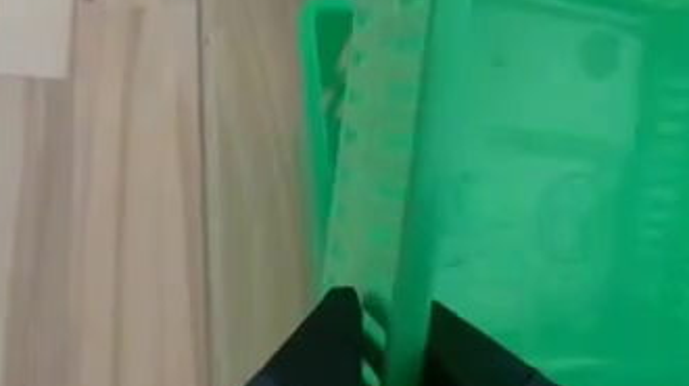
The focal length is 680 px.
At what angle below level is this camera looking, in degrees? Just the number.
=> 62
